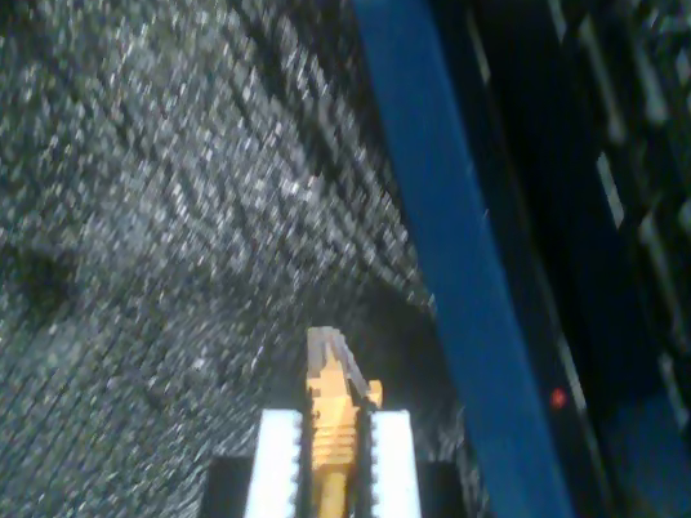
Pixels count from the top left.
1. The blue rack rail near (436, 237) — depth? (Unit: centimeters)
49.9 cm
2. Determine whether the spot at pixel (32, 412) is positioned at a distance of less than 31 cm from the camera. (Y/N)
N
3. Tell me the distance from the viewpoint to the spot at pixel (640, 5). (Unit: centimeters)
37.3 cm
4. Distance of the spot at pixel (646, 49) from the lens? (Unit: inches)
14.8 in
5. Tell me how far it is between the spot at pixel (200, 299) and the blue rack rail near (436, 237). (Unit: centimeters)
15.5 cm
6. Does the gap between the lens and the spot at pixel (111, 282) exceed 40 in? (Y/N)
N
